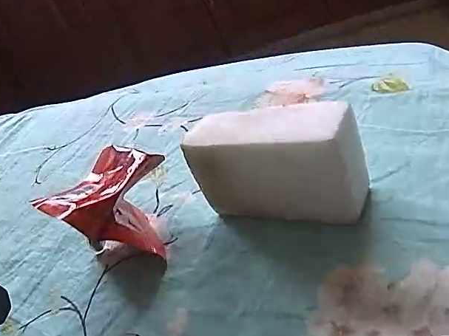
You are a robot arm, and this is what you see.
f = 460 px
Operator: is the foam block seen at (x=285, y=173) over 30 mm wide
Reply YES or NO.
Robot: YES
Operator: Report the longest visible dimension of the foam block seen at (x=285, y=173). Use millimetres. Just the number.
Robot: 77
Operator: Guess how far the wrapper seen at (x=110, y=202) is from the lens. Use millimetres. Just the number.
Robot: 201
Operator: For the log: distance between the foam block seen at (x=285, y=173) and the wrapper seen at (x=110, y=202) (millimetres)? Just the number.
Robot: 83
